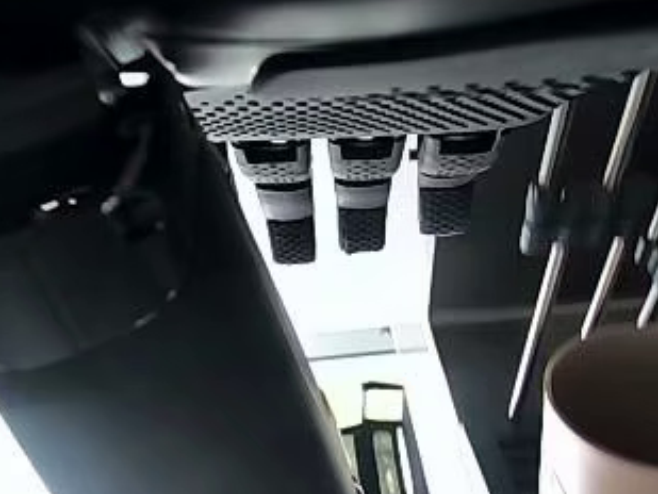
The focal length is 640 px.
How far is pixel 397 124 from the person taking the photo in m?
0.090

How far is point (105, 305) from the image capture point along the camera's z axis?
0.186 ft

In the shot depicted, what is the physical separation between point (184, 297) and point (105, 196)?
1.2 cm

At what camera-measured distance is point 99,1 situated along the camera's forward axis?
0.168ft

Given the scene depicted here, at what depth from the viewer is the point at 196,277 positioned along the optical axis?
0.060m

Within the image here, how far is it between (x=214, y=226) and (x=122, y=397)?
0.019m

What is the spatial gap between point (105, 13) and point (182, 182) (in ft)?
0.049

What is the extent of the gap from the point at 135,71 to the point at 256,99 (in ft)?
0.045

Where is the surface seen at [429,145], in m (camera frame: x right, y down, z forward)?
(0.022, -0.022, 0.147)

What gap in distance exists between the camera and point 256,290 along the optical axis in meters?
0.065

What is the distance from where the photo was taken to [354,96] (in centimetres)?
6.7

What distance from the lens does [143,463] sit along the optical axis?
0.065 m

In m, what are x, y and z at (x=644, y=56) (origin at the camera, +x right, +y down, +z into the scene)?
(0.027, -0.016, 0.061)

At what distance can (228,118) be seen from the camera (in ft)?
0.255

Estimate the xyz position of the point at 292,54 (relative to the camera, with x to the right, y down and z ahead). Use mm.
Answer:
(-3, -17, 58)

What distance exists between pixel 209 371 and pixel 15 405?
0.063ft

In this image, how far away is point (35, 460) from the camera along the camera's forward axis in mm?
63

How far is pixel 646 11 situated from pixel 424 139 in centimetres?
9.2
